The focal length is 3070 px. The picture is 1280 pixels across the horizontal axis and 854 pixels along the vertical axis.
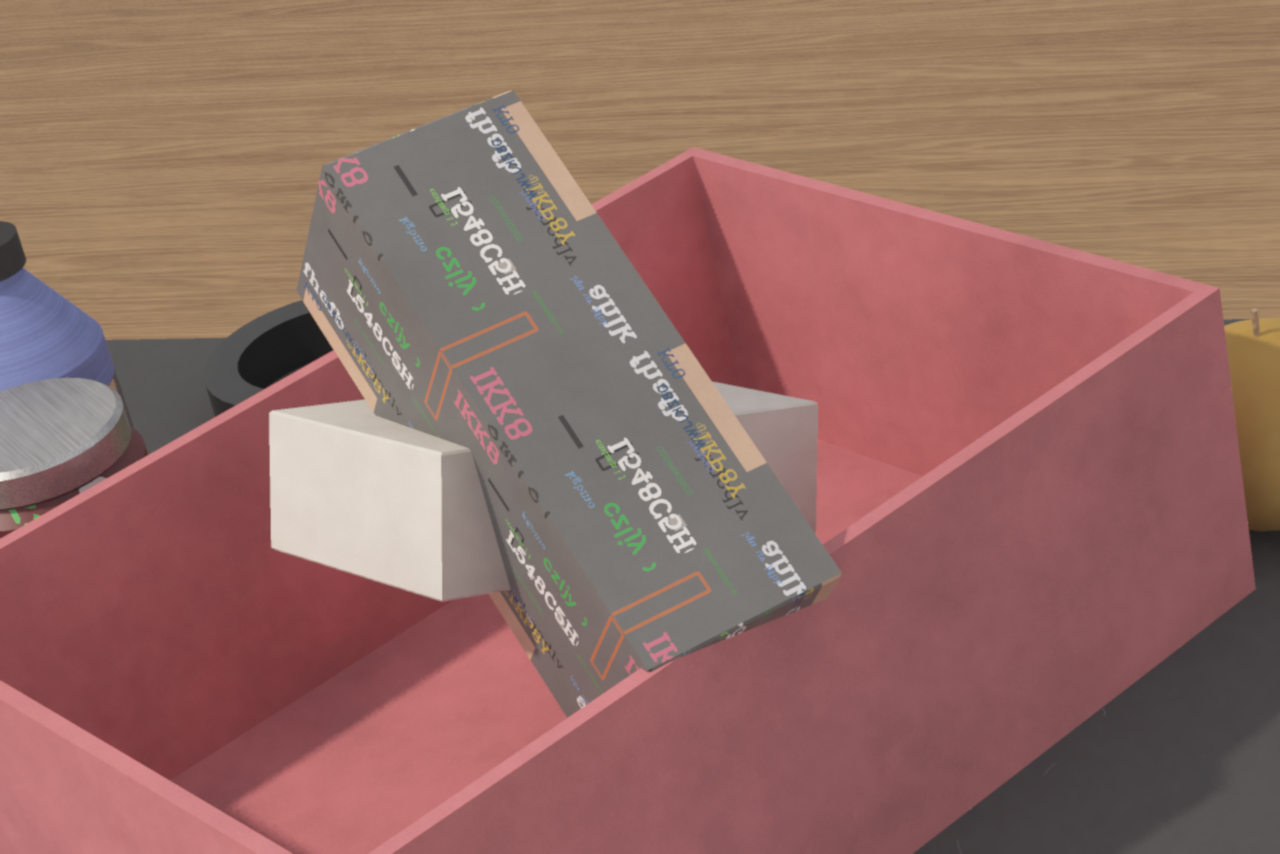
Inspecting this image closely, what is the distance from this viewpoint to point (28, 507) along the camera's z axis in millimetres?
1064

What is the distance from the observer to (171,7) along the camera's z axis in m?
3.705

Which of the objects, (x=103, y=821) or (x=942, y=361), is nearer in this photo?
(x=103, y=821)

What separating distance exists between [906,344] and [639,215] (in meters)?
0.118

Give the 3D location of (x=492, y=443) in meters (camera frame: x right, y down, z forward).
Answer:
(-0.044, 0.005, 0.919)

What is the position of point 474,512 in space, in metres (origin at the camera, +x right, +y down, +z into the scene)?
(-0.051, 0.026, 0.940)

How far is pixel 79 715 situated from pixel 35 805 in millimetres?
103

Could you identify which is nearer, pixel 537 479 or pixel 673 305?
pixel 537 479

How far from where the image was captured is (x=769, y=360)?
1.224m

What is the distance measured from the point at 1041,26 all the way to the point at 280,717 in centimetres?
214.1

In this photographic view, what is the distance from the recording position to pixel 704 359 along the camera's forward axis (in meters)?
1.230

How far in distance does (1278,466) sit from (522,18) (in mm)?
2447

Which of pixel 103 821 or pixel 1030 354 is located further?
pixel 1030 354

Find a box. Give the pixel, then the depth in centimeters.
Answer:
[554, 399], 92.4 centimeters

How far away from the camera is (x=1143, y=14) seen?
3106mm

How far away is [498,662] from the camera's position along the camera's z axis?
3.699 ft

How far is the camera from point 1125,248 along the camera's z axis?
2671 mm

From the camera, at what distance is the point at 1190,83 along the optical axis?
2940 millimetres
